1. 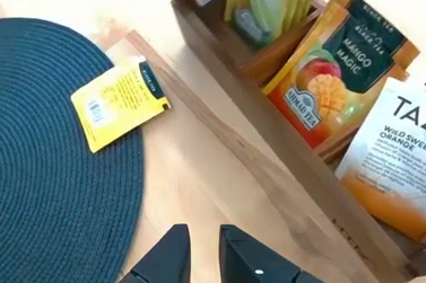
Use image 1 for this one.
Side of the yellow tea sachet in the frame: left.
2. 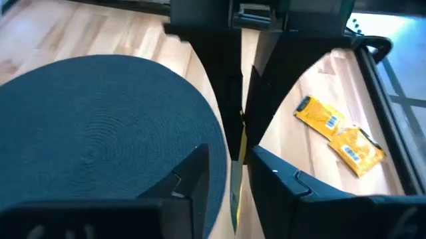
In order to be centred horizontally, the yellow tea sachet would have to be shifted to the left.
